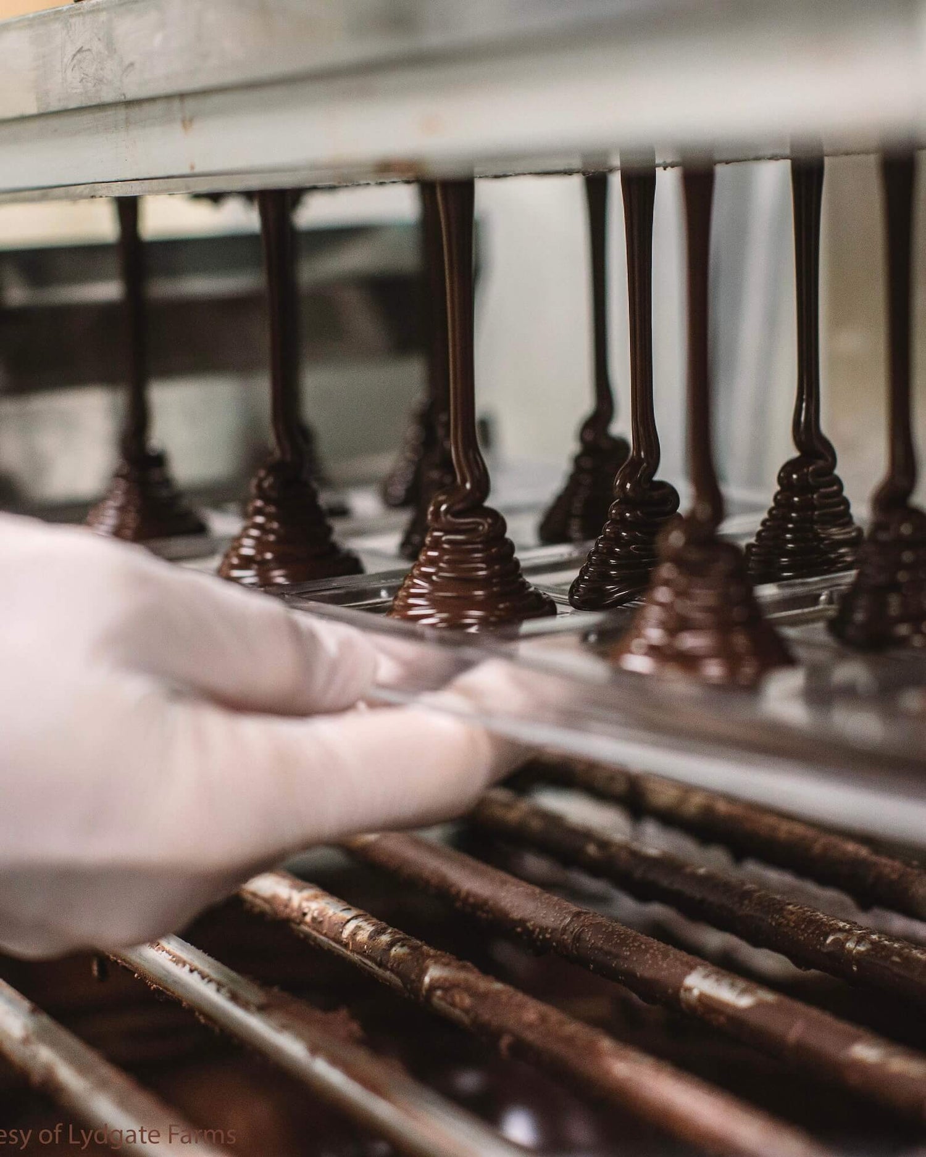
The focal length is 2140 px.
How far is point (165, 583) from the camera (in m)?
0.435
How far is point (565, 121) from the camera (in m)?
0.374
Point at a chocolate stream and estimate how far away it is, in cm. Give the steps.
Pixel: (639, 470)
Edge pixels: (618, 605), (649, 157)
Size in the image = sqrt((649 - 618)^2 + (605 - 157)^2) = 449 px
Physical size: about 10.3 cm
Depth = focal length * physical size / size in the image = 2140 * 10.3 / 449 = 49.1 cm
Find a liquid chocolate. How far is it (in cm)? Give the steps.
Pixel: (690, 545)
Edge pixels: (694, 170), (699, 679)
Size in the image = sqrt((699 - 694)^2 + (679 - 170)^2) = 509 px
Physical size: about 9.7 cm
Depth = focal length * physical size / size in the image = 2140 * 9.7 / 509 = 40.8 cm
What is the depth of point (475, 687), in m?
0.431
